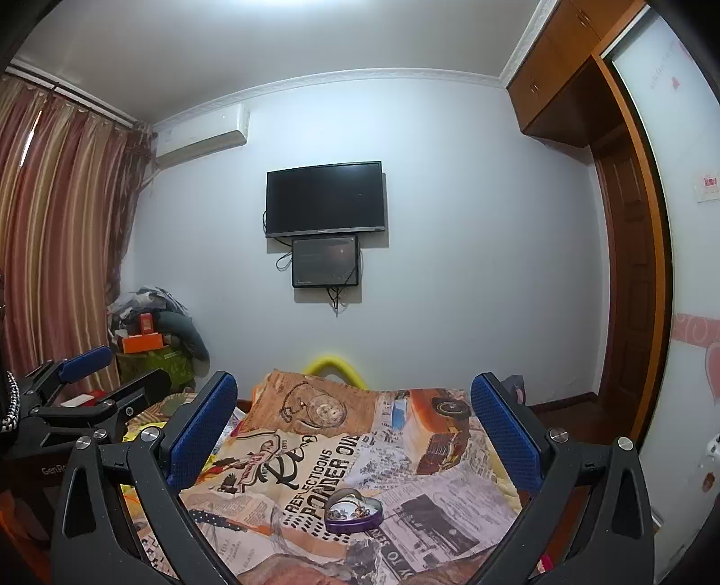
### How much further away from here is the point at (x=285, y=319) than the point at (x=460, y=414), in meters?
0.91 m

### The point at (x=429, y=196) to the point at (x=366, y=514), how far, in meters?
1.64 m

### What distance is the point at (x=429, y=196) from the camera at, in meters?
1.59 m

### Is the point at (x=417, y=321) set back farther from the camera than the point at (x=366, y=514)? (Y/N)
Y

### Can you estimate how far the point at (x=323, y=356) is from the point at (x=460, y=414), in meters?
1.04 m

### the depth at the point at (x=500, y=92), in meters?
1.48 m

